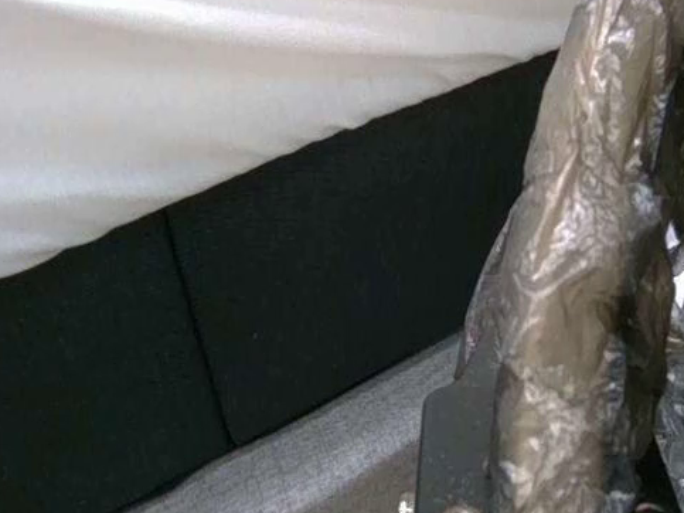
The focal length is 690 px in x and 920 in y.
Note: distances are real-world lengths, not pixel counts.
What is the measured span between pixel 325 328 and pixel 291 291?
1.33 inches

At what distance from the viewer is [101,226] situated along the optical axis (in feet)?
1.17

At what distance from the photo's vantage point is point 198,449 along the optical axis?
0.46 metres

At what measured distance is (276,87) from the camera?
1.113ft

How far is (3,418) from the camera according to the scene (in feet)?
1.33

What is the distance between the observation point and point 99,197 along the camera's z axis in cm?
33.9

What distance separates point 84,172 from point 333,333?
182mm

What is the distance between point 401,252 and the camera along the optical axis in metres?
0.45

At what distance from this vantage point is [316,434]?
1.559 ft

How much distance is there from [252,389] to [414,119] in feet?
0.54

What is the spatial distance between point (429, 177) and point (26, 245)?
0.22m

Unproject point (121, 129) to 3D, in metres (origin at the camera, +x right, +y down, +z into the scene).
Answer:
(-0.092, -0.040, 0.320)

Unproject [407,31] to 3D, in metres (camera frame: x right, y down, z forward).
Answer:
(0.033, -0.081, 0.339)

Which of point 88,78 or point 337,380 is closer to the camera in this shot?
point 88,78

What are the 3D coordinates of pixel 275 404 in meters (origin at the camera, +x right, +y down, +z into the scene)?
(-0.042, 0.074, 0.468)

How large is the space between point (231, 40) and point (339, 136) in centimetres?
10.1

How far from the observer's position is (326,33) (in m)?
0.33

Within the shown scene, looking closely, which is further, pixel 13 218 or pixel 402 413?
pixel 402 413

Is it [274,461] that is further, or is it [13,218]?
[274,461]

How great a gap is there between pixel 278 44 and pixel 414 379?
0.22 metres

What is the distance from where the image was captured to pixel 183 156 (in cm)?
34.4
